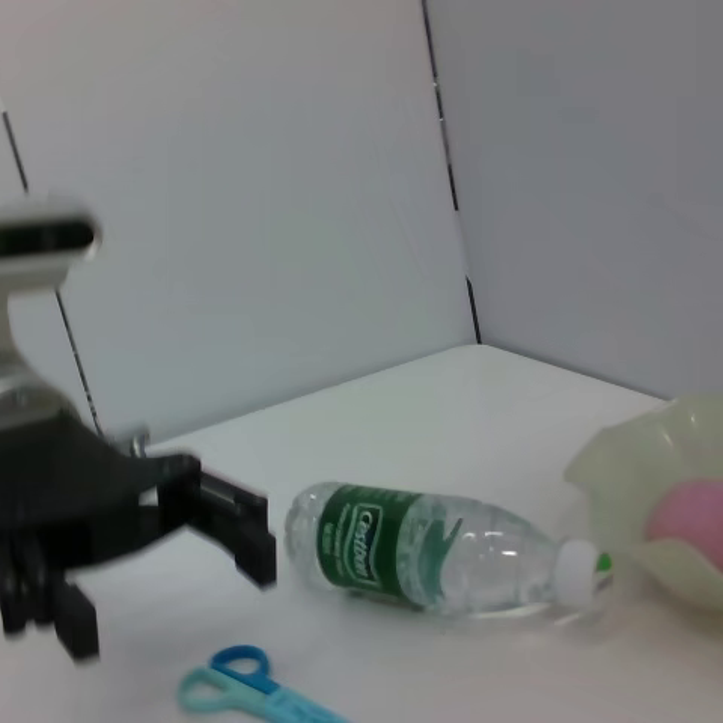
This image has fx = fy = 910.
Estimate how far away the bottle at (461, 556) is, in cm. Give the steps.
Real size ≈ 18.2 cm
Edge pixels: (286, 527), (607, 581)
Size in the image = √((607 − 286)² + (581 − 527)²) = 326 px
Depth = focal length × real size / size in the image = 910 × 18.2 / 326 = 50.8 cm
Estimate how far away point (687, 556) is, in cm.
39.9
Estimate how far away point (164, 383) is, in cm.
90.0
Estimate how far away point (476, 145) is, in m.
0.864
